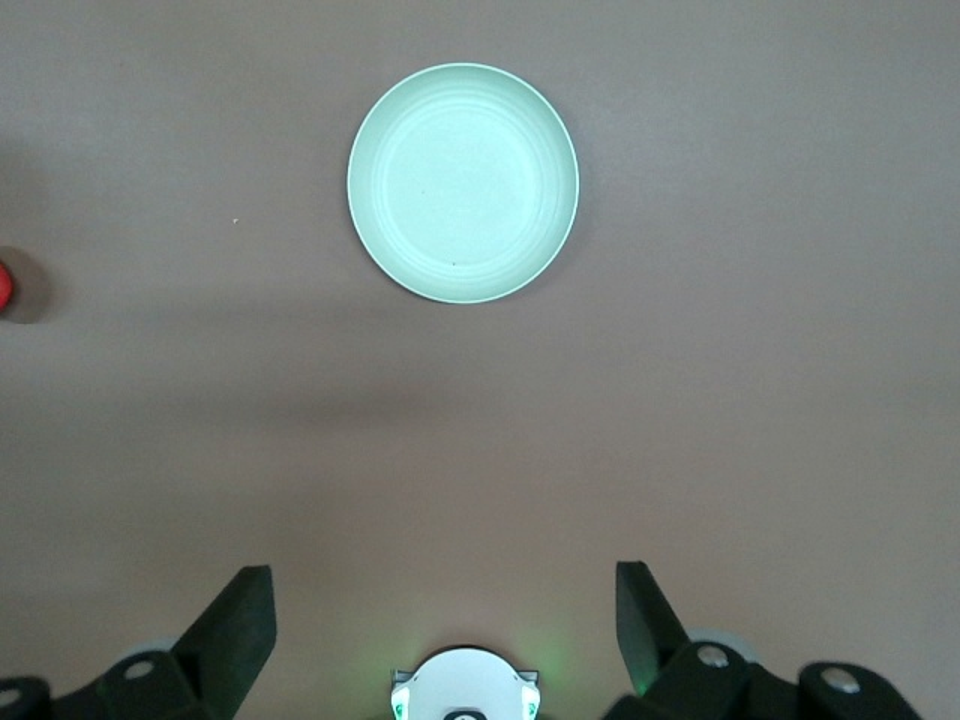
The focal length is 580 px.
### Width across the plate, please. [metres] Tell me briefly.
The span of the plate from edge to edge is 0.228 metres.

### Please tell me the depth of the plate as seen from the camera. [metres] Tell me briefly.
The plate appears at a camera distance of 0.584 metres.

